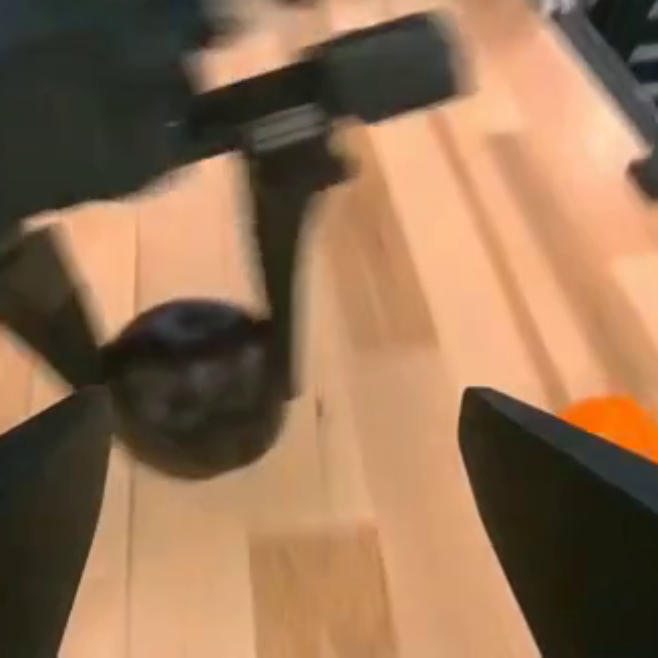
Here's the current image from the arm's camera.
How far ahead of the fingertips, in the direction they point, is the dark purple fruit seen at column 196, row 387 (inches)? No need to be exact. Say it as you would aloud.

three inches

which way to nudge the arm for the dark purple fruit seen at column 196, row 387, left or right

left

